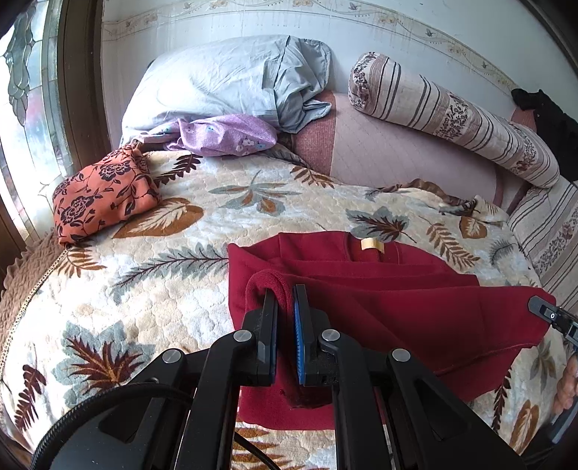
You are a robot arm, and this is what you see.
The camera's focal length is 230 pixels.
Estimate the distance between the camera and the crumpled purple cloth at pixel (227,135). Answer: Approx. 453mm.
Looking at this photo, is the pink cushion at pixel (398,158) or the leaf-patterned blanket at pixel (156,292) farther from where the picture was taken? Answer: The pink cushion.
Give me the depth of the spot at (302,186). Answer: Approx. 506mm.
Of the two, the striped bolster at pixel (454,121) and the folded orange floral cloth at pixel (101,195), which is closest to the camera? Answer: The folded orange floral cloth.
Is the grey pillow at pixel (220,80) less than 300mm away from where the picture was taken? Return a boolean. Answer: False
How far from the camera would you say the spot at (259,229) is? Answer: Approx. 374mm.
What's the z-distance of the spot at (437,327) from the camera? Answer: Approx. 151mm.
